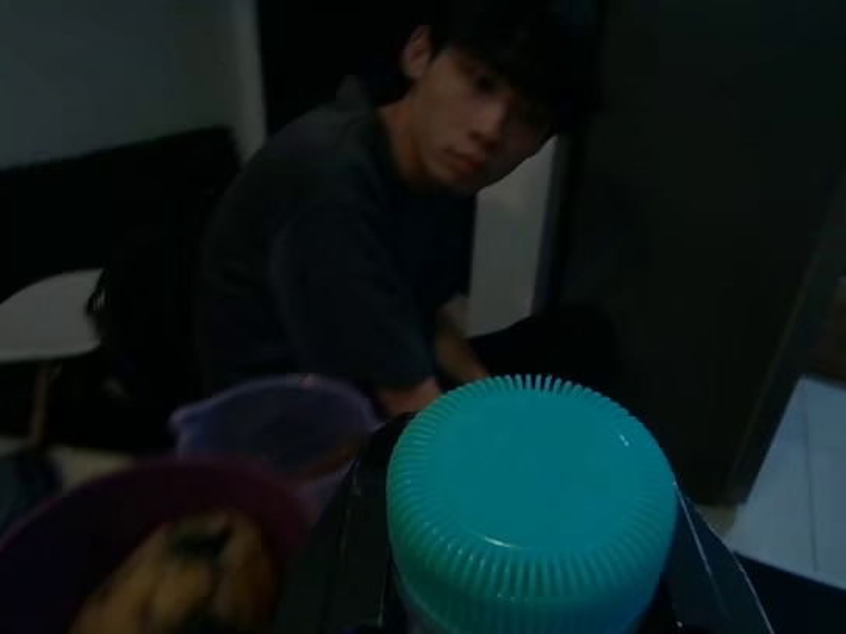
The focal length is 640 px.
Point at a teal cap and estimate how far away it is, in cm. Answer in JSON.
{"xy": [534, 496], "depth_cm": 6.4}
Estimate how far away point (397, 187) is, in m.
0.83
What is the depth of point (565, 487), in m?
0.07
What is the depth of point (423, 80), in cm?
72.8
